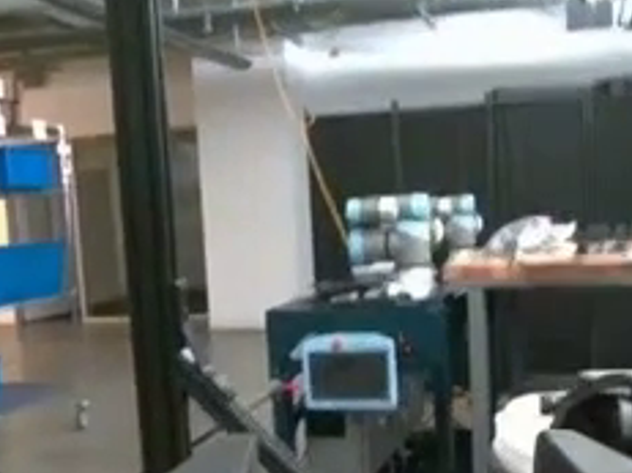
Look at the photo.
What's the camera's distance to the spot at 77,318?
Depth: 533.9 cm.
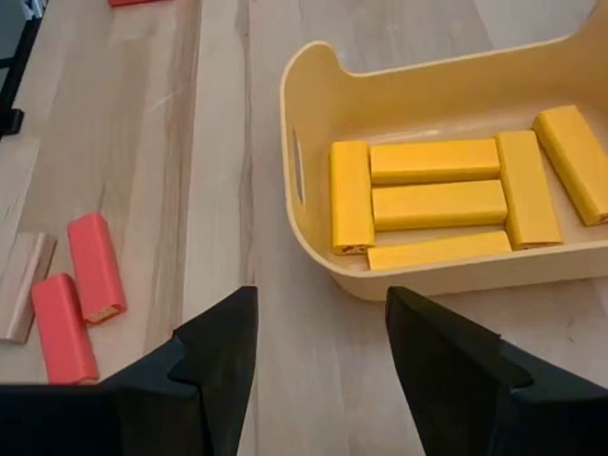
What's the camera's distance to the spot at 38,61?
Depth: 39.0 cm.
